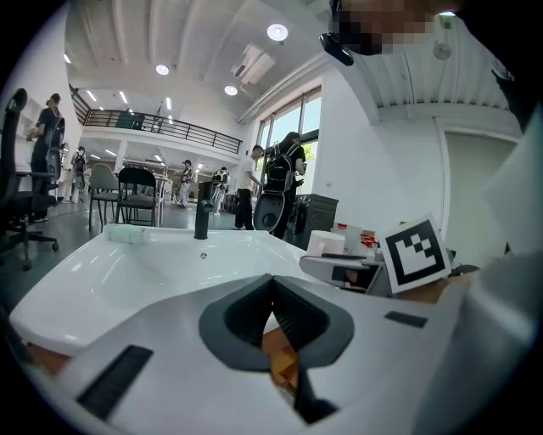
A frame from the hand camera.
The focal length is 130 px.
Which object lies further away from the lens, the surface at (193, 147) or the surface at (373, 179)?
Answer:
surface at (193, 147)
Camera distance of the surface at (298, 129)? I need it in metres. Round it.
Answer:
3.5
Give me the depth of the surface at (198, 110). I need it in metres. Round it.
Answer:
4.4
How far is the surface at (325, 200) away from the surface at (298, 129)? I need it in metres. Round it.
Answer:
3.1
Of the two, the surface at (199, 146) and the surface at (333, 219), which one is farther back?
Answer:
surface at (199, 146)
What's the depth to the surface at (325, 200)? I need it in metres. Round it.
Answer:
1.7
